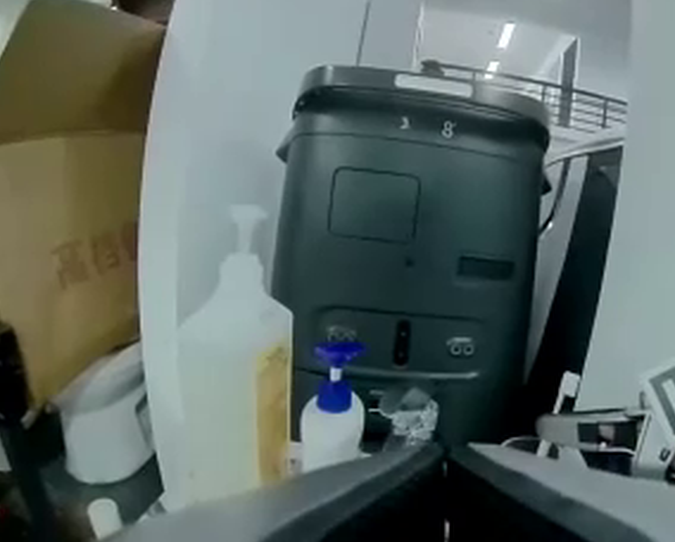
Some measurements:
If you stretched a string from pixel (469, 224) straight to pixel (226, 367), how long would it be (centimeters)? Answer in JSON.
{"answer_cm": 50.1}
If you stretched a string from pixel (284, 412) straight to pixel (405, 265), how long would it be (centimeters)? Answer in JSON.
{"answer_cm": 38.8}
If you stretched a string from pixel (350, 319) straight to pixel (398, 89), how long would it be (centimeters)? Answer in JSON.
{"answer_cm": 42.2}
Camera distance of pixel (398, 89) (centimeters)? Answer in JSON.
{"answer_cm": 55.7}
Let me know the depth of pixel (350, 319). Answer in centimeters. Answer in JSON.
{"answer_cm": 68.5}
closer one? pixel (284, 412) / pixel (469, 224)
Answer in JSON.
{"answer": "pixel (284, 412)"}
